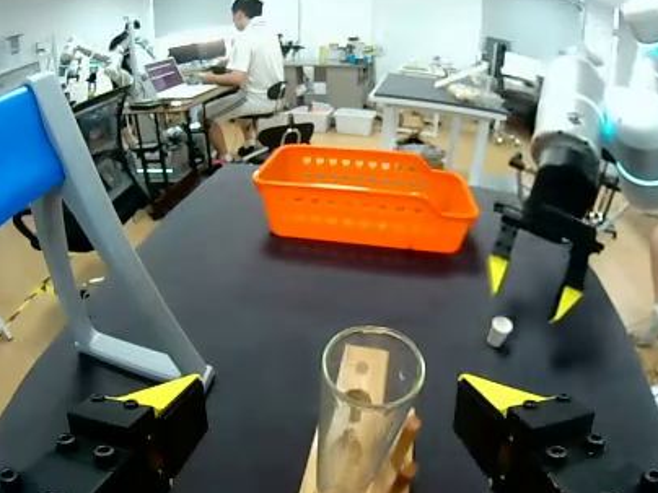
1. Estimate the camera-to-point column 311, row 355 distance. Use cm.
31 cm
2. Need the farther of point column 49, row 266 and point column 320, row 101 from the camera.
point column 320, row 101
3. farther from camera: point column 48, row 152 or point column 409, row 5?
point column 409, row 5
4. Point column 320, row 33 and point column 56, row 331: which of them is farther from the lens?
point column 320, row 33
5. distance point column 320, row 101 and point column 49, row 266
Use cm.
380 cm
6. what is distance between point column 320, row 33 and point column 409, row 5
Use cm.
137 cm
